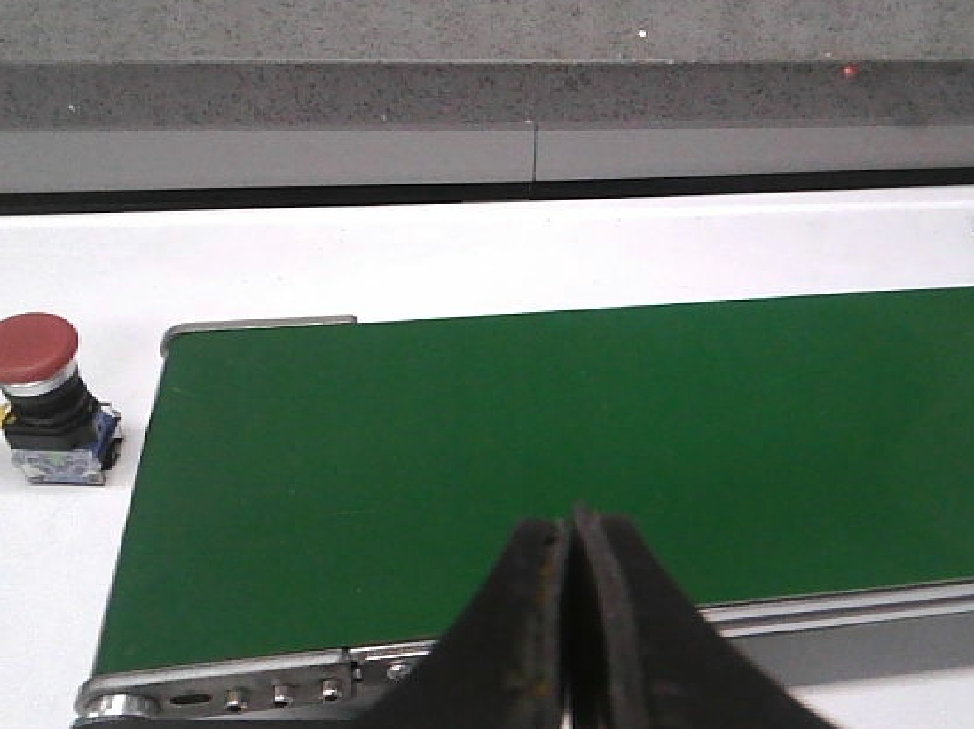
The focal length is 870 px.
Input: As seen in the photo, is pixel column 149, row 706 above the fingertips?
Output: no
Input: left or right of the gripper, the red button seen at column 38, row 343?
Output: left
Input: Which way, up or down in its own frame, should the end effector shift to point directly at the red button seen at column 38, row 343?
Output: down
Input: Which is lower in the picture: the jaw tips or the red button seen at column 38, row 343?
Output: the jaw tips
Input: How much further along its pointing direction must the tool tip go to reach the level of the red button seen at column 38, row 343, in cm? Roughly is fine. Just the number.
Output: 24
